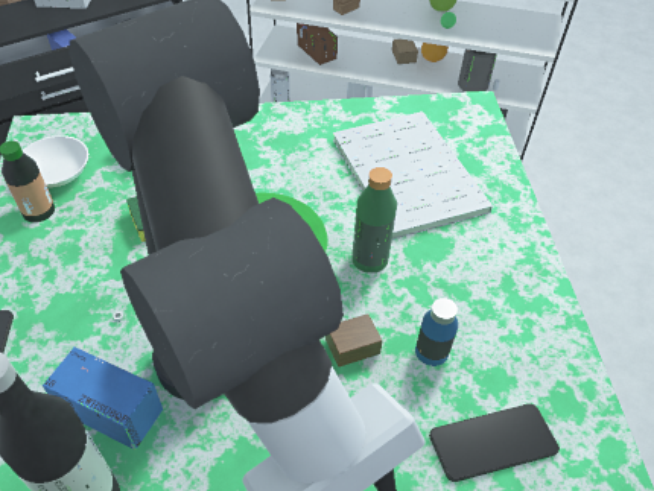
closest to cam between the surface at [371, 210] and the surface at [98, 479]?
The surface at [98, 479]
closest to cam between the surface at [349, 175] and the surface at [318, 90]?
The surface at [349, 175]
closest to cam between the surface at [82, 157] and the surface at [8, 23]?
The surface at [82, 157]
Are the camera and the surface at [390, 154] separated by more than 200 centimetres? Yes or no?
No
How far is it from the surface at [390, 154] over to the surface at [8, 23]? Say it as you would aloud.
One hundred forty-eight centimetres
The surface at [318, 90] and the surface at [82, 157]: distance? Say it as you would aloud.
One hundred twenty-four centimetres
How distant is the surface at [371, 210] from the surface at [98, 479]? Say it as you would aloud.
Forty-seven centimetres
